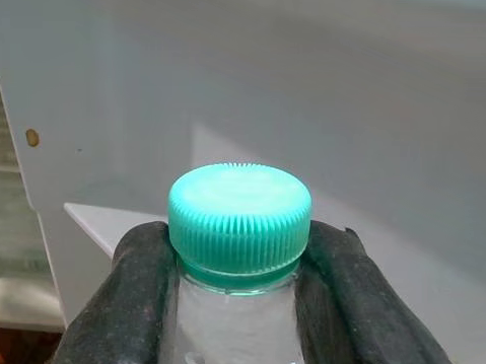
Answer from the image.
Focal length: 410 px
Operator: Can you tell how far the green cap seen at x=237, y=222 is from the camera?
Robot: 7.2 centimetres
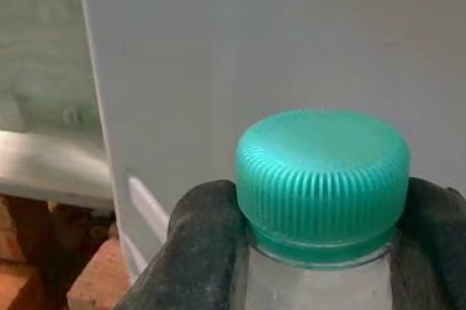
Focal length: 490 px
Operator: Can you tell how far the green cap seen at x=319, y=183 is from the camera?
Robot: 7.3 centimetres
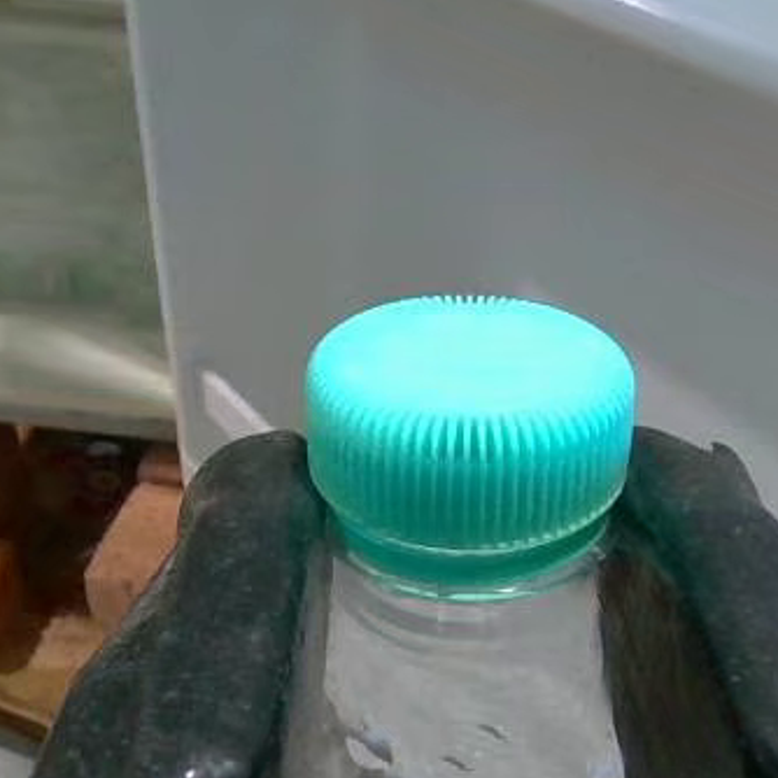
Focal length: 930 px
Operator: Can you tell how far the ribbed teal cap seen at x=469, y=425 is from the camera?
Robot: 7.3 centimetres
